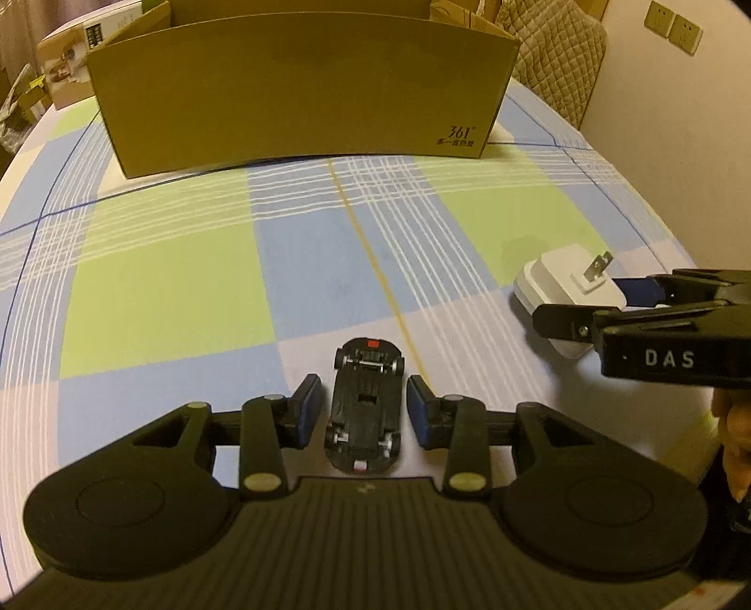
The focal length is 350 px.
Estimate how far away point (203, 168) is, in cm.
26.5
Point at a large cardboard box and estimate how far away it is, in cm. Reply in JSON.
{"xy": [217, 83], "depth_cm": 20.1}
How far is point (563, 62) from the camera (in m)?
0.64
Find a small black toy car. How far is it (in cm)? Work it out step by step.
Pixel: (364, 437)
Edge pixels: (332, 404), (400, 407)
Size in pixels = √((400 - 332)² + (407 - 404)²) = 68 px
Actual size ≈ 2.9 cm
Distance from the camera = focal length × actual size / size in pixels = 350 × 2.9 / 68 = 14.9 cm
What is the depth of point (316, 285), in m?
0.21
